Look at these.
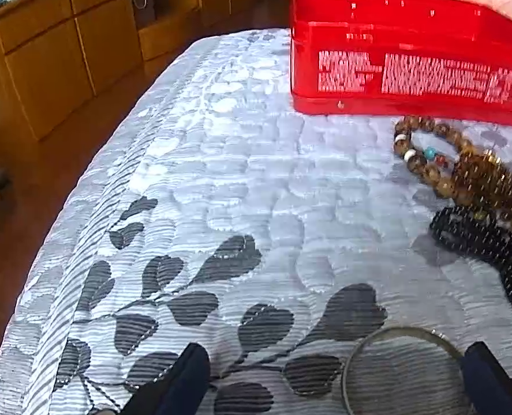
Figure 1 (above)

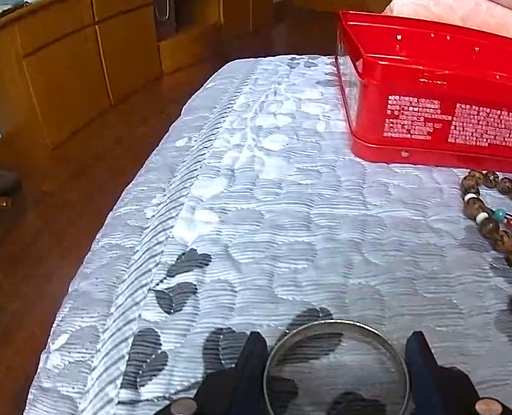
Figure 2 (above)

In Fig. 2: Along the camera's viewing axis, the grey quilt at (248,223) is 18 cm out.
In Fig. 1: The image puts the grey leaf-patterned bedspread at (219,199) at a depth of 19 cm.
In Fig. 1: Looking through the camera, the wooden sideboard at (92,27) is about 134 cm away.
